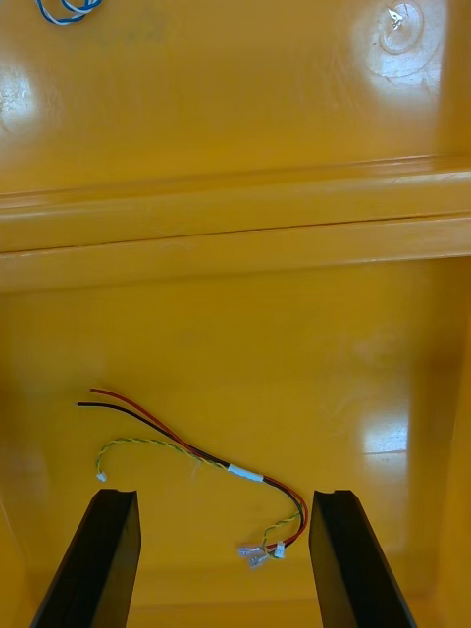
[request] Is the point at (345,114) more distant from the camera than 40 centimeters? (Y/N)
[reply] N
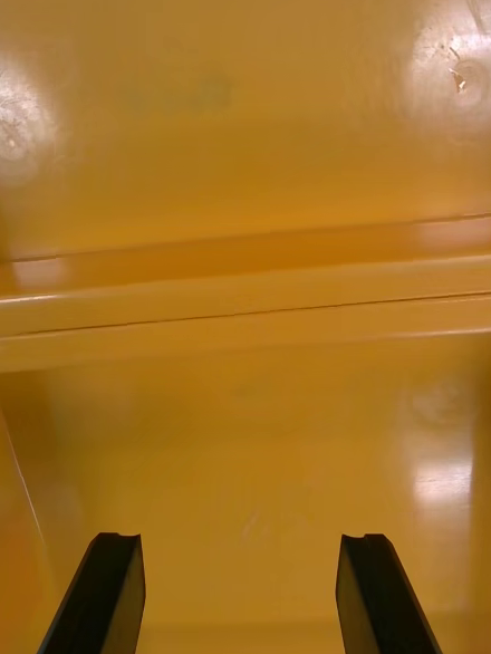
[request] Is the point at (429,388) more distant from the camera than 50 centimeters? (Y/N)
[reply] N
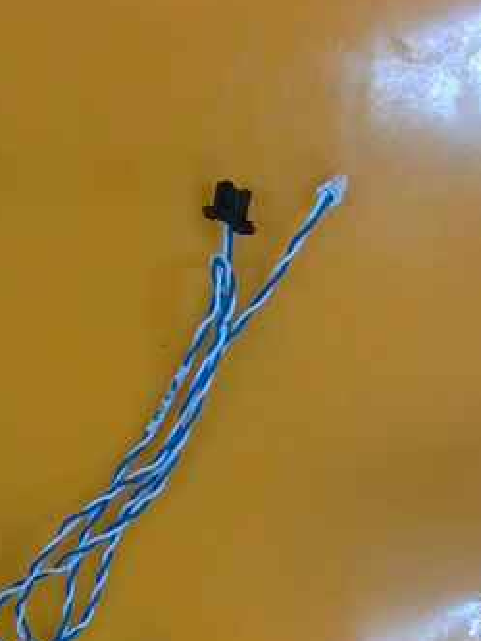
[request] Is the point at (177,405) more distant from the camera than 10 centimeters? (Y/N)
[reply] Y
